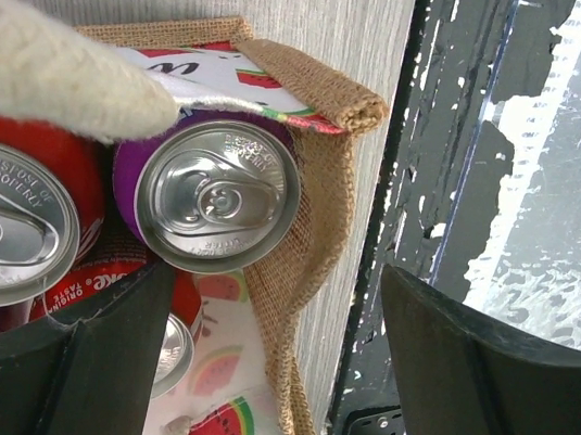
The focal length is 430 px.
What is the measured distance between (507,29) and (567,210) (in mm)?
183

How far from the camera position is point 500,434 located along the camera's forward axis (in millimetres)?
69

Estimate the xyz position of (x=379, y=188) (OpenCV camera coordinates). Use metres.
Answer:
(0.064, -0.021, 0.308)

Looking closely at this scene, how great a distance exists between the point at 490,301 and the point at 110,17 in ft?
1.240

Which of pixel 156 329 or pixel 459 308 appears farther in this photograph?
pixel 156 329

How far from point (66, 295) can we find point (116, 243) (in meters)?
0.024

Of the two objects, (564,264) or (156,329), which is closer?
(156,329)

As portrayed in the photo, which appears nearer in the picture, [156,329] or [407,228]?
[156,329]

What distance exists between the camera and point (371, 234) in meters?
0.326

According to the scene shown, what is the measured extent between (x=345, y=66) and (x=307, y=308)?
0.181 meters

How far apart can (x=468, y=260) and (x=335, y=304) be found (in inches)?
4.79

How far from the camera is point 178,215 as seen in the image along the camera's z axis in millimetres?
122

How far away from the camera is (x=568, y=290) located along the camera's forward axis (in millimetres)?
430

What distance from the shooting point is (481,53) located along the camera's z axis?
27.2cm

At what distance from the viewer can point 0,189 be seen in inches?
4.41

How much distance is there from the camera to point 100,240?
0.152 m

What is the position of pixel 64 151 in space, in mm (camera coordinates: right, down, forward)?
(-64, -19, 120)

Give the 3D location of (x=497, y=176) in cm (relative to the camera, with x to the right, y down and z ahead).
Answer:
(15.8, -3.1, 32.5)

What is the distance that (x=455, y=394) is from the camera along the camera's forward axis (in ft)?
0.282

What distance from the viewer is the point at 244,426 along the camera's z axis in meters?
0.158

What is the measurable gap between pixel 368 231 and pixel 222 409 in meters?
0.193

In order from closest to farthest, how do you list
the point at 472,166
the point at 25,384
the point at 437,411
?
the point at 25,384, the point at 437,411, the point at 472,166

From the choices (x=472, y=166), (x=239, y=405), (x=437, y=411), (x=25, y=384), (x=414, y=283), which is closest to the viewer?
(x=25, y=384)
